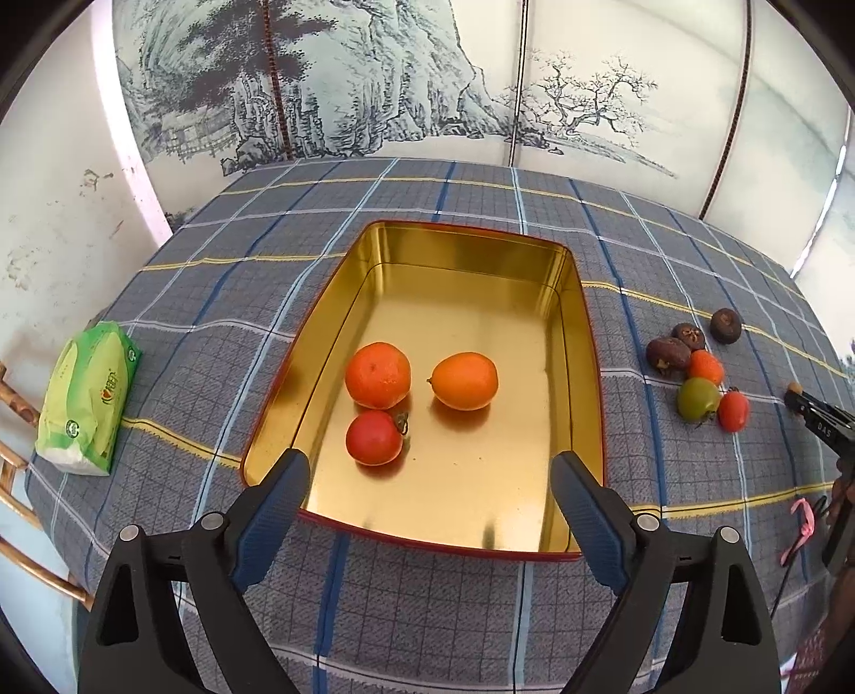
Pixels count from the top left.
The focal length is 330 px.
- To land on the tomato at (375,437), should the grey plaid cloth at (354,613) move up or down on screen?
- Up
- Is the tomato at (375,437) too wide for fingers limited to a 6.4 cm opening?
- No
